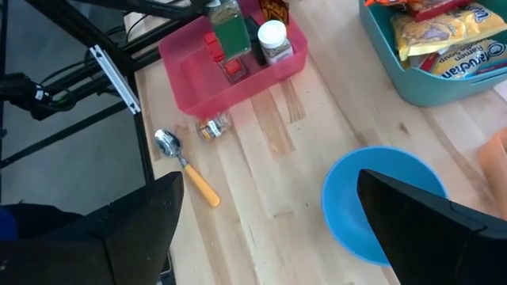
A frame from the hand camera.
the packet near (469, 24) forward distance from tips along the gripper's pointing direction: 29 cm
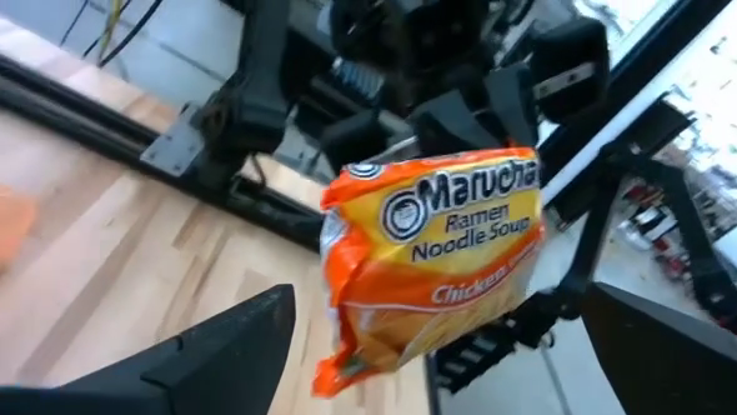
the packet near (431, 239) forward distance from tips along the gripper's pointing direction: 6 cm
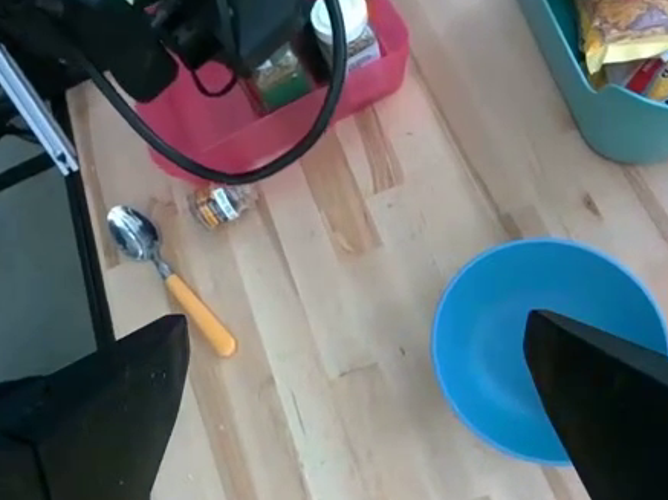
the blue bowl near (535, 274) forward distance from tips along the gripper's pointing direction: 25 cm
